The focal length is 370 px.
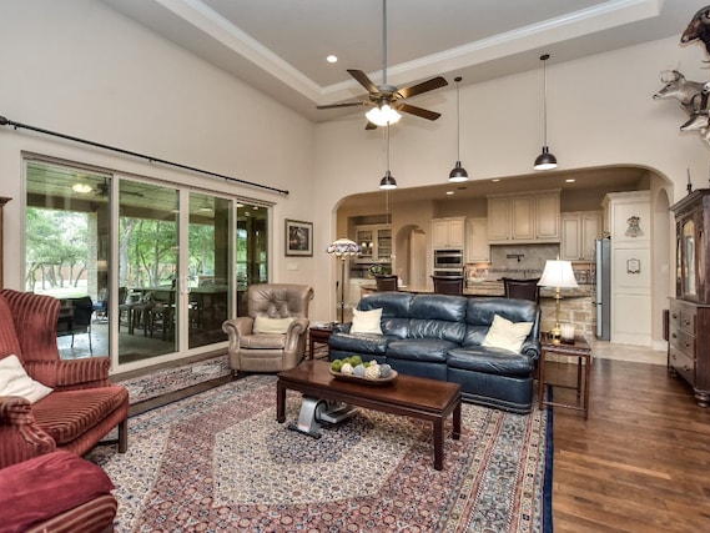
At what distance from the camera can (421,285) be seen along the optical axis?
395 inches

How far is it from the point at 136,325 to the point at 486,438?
4152 millimetres

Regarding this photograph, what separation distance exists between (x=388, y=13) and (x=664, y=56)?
337 cm

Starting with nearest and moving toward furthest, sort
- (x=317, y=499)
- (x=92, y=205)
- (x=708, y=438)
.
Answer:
(x=317, y=499)
(x=708, y=438)
(x=92, y=205)

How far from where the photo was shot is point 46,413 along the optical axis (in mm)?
2028

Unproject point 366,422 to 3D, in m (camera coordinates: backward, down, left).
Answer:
(-2.96, 1.24, -0.09)

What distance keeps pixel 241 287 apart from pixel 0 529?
4970 mm

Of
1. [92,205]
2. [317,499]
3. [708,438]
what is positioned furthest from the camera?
[92,205]

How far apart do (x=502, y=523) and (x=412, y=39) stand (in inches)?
209

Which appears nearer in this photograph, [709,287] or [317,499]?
[317,499]

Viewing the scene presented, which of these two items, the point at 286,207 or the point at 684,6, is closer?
the point at 684,6

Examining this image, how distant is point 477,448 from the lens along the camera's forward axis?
258cm

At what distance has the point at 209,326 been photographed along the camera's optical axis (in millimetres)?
5496

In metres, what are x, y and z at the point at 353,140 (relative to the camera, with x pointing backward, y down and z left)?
(-6.82, -2.31, 0.02)

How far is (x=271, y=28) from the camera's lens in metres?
4.78

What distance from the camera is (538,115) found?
521 centimetres

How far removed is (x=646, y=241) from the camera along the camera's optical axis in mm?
5952

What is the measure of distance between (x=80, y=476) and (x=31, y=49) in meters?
4.08

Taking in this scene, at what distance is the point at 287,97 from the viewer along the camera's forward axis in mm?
6245

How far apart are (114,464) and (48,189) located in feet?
9.88

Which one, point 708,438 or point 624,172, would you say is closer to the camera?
point 708,438

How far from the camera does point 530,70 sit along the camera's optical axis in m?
5.26

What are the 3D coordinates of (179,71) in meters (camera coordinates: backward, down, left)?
(-4.84, -2.52, 2.28)
